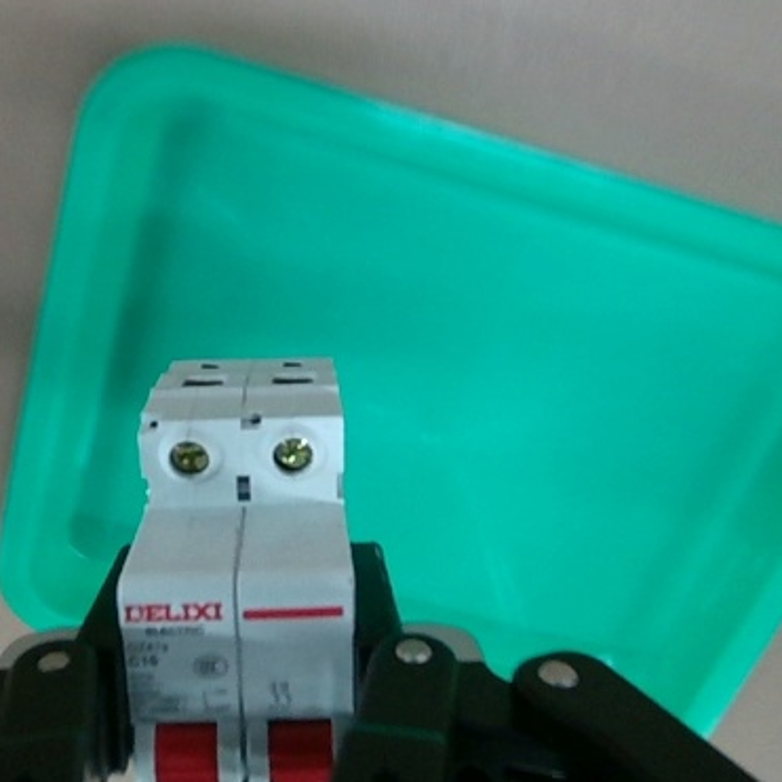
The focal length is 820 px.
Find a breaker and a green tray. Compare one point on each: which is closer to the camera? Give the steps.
Breaker: pixel (237, 591), depth ≈ 12.5 cm
Green tray: pixel (629, 393), depth ≈ 34.7 cm
Depths: 12.5 < 34.7
Closer to the camera: breaker
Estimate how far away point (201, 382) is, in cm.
16.2
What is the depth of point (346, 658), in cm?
12.6
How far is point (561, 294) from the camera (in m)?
0.333
